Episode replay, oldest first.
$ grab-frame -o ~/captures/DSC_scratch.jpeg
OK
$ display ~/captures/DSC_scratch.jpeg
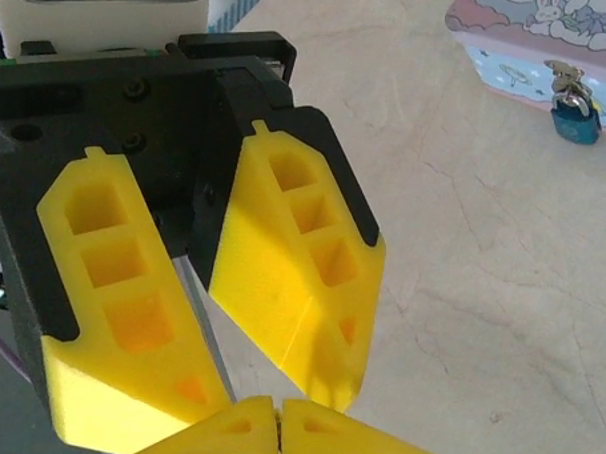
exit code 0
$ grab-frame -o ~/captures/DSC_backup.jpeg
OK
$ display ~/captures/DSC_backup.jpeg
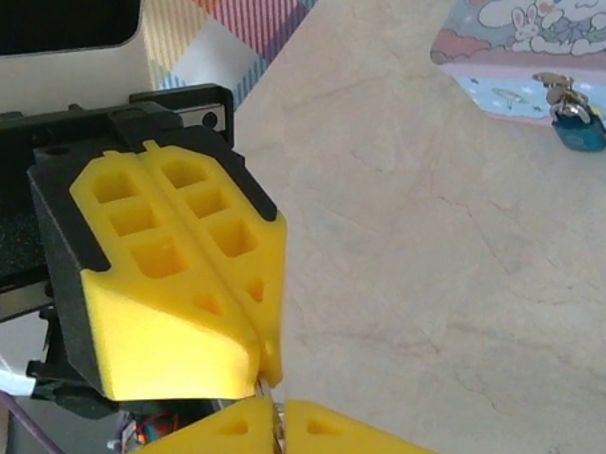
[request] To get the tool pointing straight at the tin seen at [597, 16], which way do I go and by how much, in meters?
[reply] right by 0.167 m, then up by 0.053 m
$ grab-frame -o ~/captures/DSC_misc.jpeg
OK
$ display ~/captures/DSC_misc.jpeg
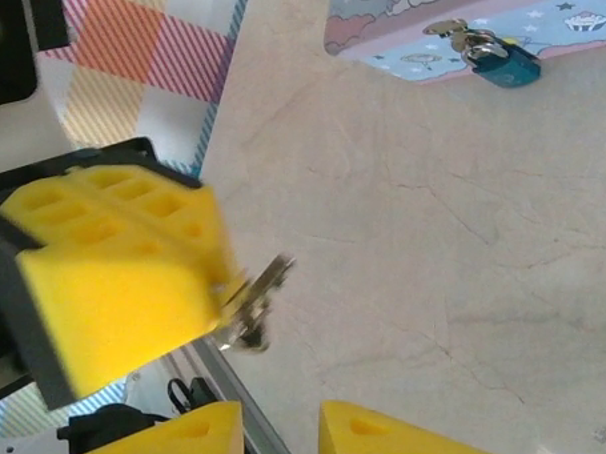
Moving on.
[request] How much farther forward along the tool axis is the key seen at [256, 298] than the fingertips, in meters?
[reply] approx. 0.019 m
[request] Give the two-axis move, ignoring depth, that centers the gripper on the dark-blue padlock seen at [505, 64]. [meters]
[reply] right by 0.118 m, then up by 0.031 m
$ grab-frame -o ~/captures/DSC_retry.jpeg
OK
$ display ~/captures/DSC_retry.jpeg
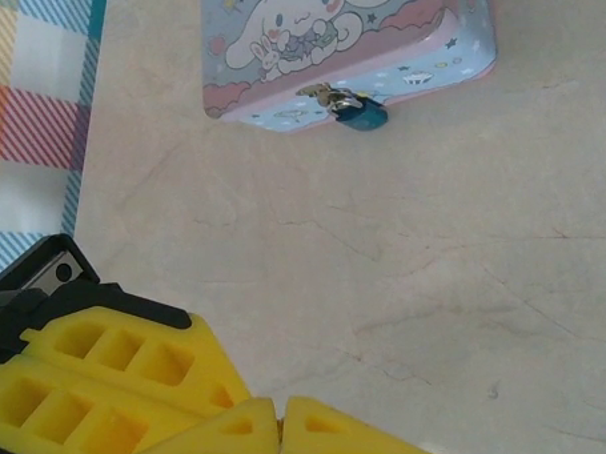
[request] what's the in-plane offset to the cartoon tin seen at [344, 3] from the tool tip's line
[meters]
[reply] right by 0.037 m, then up by 0.058 m
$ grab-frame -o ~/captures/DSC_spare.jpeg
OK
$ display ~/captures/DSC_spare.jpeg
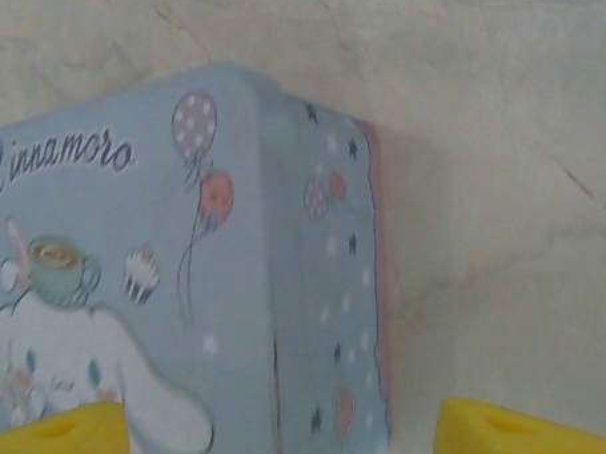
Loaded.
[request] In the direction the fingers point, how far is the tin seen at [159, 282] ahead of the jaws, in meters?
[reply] approx. 0.053 m
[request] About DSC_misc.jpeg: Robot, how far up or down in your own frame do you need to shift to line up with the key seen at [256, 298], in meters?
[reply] up by 0.015 m
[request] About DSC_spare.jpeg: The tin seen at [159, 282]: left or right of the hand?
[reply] left
